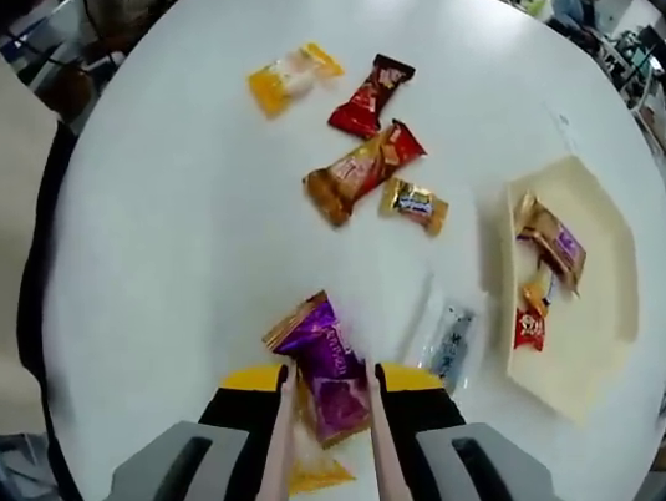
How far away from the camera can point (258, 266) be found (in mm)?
150

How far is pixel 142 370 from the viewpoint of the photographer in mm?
129

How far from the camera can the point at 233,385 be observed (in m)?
0.080

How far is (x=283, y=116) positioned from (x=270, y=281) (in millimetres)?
122

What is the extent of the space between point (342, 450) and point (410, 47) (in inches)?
13.92

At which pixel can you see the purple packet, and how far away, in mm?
(320, 364), 117 mm

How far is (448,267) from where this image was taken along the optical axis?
0.153 meters

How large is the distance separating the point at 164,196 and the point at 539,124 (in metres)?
0.362

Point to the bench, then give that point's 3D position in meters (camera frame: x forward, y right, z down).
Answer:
[178,246], at (0.151, -0.101, -0.002)

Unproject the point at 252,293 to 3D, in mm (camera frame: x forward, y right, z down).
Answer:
(146, -47, 25)

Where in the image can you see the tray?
(595, 345)

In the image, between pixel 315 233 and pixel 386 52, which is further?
pixel 386 52

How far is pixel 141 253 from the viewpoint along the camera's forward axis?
148 mm

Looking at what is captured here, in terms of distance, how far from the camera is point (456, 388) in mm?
128

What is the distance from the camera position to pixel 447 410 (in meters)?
0.064

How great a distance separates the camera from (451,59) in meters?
0.211

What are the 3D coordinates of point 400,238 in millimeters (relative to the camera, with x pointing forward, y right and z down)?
(157, 41, -7)

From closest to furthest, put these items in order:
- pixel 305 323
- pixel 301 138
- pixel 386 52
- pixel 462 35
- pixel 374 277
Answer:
pixel 305 323
pixel 374 277
pixel 301 138
pixel 386 52
pixel 462 35

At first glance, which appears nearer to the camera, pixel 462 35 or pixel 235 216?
pixel 235 216
